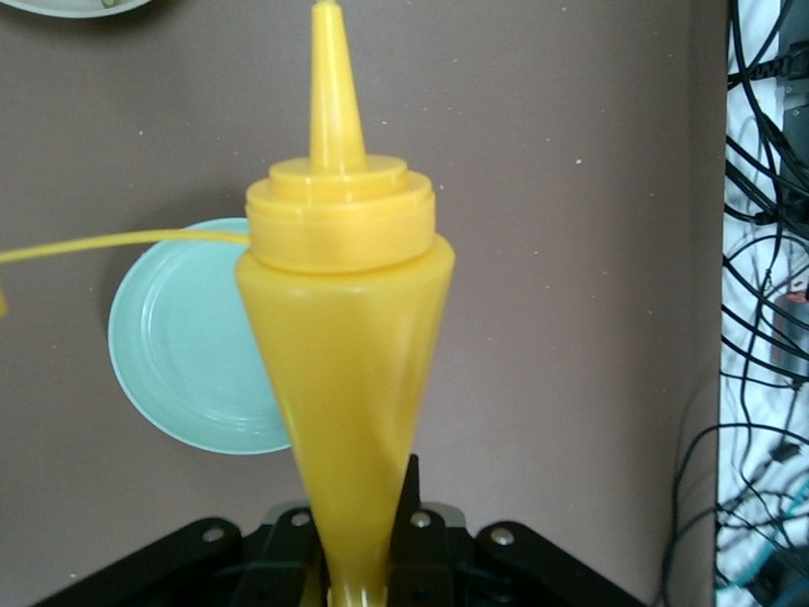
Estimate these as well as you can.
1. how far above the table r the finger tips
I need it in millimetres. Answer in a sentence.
The drop is 264 millimeters.
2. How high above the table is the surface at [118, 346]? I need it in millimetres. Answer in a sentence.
It's 22 millimeters up.
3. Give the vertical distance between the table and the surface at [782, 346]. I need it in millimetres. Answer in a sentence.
It's 16 millimeters up.
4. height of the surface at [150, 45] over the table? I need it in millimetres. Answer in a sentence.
It's 0 millimeters up.
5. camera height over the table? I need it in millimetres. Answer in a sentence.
The camera is at 399 millimeters.
